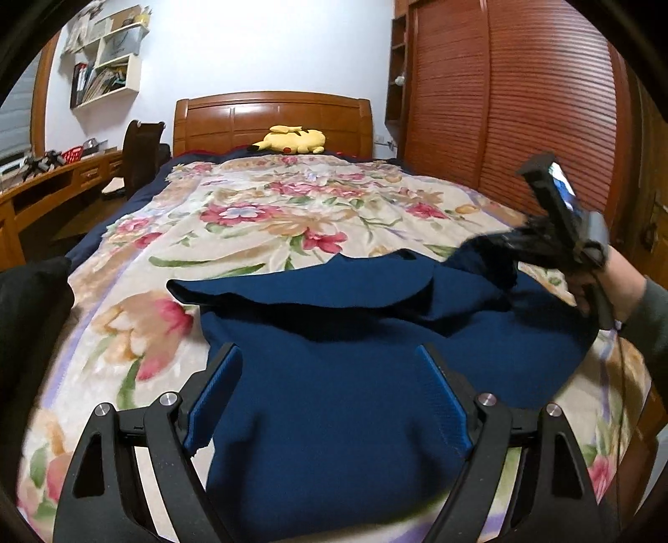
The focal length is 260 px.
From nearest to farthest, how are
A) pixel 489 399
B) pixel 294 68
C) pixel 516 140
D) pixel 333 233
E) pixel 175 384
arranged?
pixel 489 399, pixel 175 384, pixel 333 233, pixel 516 140, pixel 294 68

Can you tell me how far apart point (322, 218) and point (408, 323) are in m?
0.406

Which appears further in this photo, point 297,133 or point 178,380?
point 297,133

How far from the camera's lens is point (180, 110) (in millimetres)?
1175

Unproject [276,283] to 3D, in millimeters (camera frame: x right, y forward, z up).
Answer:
(-44, 221, -2)

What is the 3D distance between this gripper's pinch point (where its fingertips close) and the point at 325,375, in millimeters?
55

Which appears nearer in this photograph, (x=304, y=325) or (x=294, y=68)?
(x=304, y=325)

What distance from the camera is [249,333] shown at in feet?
0.677

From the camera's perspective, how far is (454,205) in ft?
2.337

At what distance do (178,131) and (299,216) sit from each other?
1357 mm

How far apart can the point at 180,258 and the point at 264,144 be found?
1182mm

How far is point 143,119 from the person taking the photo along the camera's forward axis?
3.750ft

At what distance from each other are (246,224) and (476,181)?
100.5 centimetres

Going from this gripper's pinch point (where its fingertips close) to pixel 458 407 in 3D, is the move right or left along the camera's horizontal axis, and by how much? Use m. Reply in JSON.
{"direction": "right", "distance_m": 0.042}

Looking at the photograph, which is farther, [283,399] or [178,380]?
[178,380]

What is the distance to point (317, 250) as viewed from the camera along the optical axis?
1.402 feet

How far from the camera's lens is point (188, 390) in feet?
0.242

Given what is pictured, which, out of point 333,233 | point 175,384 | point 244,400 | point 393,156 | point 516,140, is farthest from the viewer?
point 393,156

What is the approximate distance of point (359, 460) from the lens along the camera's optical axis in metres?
0.119

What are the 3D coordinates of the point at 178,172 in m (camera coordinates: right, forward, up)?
(-0.731, 1.032, 0.538)

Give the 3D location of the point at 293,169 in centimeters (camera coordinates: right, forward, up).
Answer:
(-15.5, 110.5, 51.9)

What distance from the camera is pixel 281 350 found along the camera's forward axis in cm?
19.4

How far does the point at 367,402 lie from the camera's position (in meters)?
0.155

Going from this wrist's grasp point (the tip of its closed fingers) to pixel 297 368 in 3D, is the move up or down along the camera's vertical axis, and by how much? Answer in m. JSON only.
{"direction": "down", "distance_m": 0.028}

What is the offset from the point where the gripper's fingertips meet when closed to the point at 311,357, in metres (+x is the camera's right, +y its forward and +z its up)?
(-0.011, 0.060, -0.022)

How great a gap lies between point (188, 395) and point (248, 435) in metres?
0.082

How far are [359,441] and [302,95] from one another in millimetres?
1814
